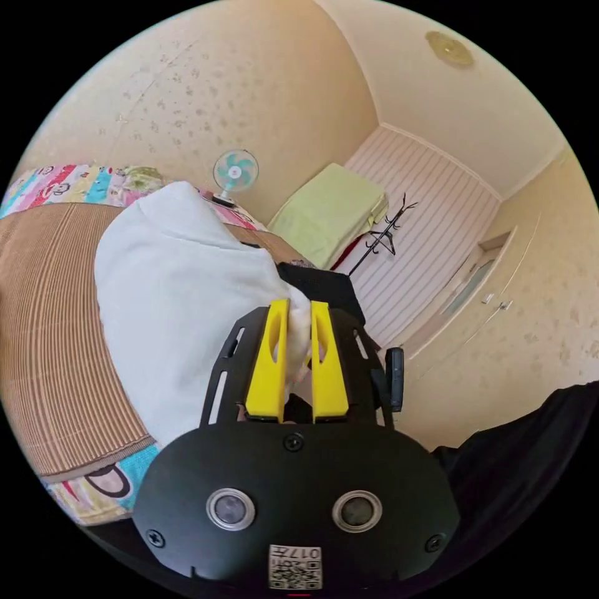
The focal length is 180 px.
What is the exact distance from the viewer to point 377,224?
2001 mm

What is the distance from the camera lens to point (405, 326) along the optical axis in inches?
84.39

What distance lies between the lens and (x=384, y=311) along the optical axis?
88.93 inches

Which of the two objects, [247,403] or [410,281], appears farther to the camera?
[410,281]

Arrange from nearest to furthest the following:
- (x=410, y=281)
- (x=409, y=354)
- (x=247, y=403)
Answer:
(x=247, y=403), (x=409, y=354), (x=410, y=281)

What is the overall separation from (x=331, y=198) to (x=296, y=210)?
456mm

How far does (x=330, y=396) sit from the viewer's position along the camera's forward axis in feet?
0.220

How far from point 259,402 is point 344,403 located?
0.034 metres

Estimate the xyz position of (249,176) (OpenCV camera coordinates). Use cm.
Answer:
(-40.8, -101.9, 113.3)

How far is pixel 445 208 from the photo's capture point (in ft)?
5.348

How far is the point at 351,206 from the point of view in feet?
5.984

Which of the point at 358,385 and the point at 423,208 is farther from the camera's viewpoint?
the point at 423,208

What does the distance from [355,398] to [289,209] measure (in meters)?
2.367

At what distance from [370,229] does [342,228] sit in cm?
45.3

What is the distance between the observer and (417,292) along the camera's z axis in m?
2.010

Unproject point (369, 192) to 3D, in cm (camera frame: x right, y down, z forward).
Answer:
(81.1, -136.1, 177.2)

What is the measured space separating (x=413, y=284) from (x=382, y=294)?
1.450 feet

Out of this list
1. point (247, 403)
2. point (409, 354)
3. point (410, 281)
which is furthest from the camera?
point (410, 281)

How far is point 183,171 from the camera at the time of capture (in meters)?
0.957

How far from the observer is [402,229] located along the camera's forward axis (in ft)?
6.385

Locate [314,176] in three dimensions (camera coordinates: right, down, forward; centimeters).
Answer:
(17.1, -171.7, 198.1)

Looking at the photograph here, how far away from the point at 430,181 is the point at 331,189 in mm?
1422
